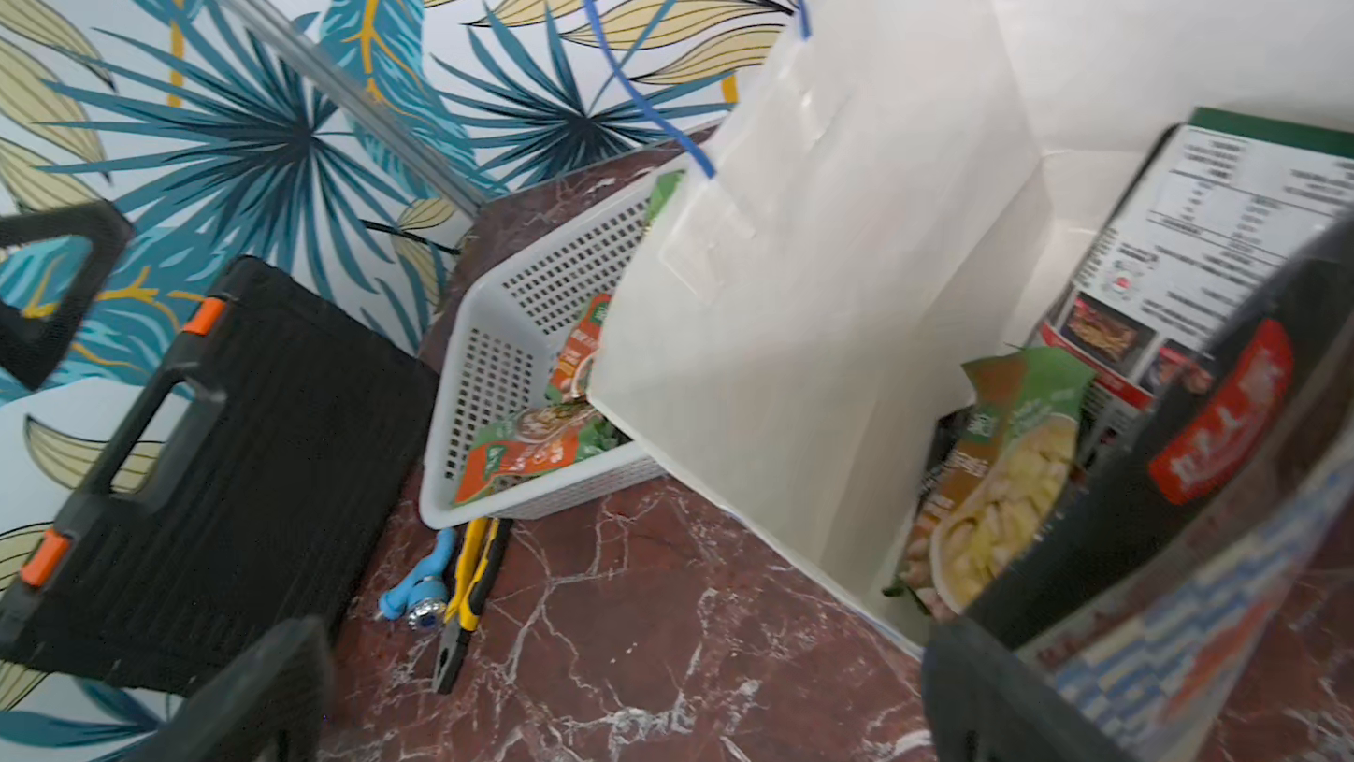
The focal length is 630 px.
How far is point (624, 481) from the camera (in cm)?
54.5
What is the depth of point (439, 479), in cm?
56.2
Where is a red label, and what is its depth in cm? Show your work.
Position in the image: (1207, 452)
Endpoints: (1168, 498), (1289, 346)
Size in the image = sqrt((1289 - 1168)**2 + (498 - 346)**2) = 194 px
True size ~ 4.6 cm
Distance = focal length * true size / size in the image = 630 * 4.6 / 194 = 14.9 cm
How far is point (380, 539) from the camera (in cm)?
74.0
